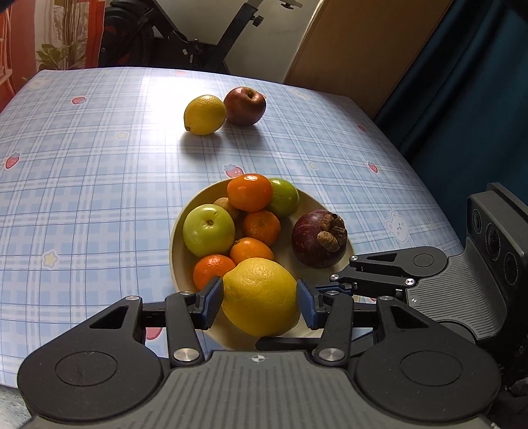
Q1. A list sorted from nearest to farthest from the camera puts the round yellow lemon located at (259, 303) before the red apple. Is that order correct or wrong?
A1. correct

Q2. If pixel size alone were used to judge real size, would that method overestimate or underestimate the red apple relative to the round yellow lemon?
A2. underestimate

